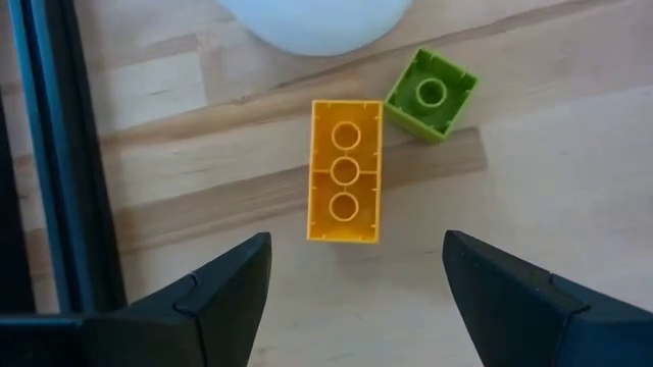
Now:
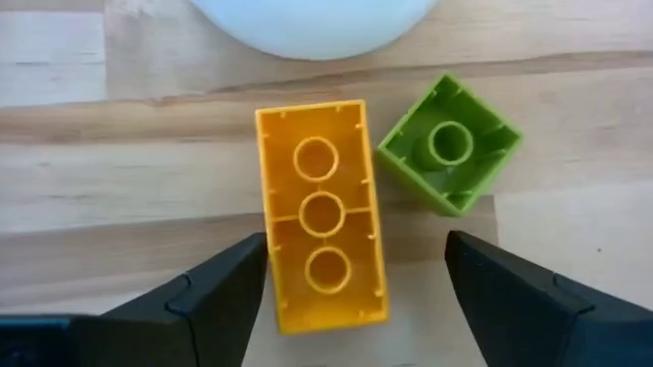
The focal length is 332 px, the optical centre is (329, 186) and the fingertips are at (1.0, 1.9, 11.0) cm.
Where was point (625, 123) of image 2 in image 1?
[570, 57]
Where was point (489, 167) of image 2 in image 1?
[460, 103]
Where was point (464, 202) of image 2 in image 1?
[446, 129]
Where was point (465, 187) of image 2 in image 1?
[448, 119]
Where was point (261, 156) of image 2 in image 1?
[312, 129]
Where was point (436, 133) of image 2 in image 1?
[420, 88]
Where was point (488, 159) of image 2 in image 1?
[460, 98]
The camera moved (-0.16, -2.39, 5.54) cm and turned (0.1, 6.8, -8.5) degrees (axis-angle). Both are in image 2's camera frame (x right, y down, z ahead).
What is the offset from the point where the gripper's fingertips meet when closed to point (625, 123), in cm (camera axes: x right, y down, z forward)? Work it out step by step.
In image 1: (570, 57)
Lens distortion: small
With the camera's turn undone = (570, 57) rotated by (-0.1, -6.8, 8.5) degrees = (529, 99)
Disparity in x = 529 - 625 = -96 px
Pixels from centre = 529 - 329 = 200 px
Depth = (focal length * move right - pixels from centre * move ahead) / disparity = (332 * (-0.16) - 200 * 5.54) / (-96) = (-53.12 - 1108) / (-96) = -1161.12 / (-96) = 12.1 cm
Right of the camera: about 11.0 cm
Down from the camera: about -2.3 cm
From the fingertips = (right, down, depth) - fingertips = (11.0, -2.3, 12.1) - (1.0, 1.9, 11.0) = (10.0, -4.2, 1.1) cm
Between the fingers? no
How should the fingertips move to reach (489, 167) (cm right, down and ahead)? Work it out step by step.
In image 1: (460, 103)
Lens distortion: small
With the camera's turn undone = (460, 103) rotated by (-0.1, -6.8, 8.5) degrees = (427, 124)
Disparity in x = 427 - 489 = -62 px
Pixels from centre = 427 - 329 = 98 px
Depth = (focal length * move right - pixels from centre * move ahead) / disparity = (332 * (-0.16) - 98 * 5.54) / (-62) = (-53.12 - 542.92) / (-62) = -596.04 / (-62) = 9.6 cm
Right of the camera = (x - centre x) * depth / focal length = (489 - 329) * 9.6 / 332 = 4.6 cm
Down from the camera = (y - centre y) * depth / focal length = (167 - 186) * 9.6 / 332 = -0.5 cm
From the fingertips = (right, down, depth) - fingertips = (4.6, -0.5, 9.6) - (1.0, 1.9, 11.0) = (3.6, -2.4, -1.4) cm
Between the fingers? no
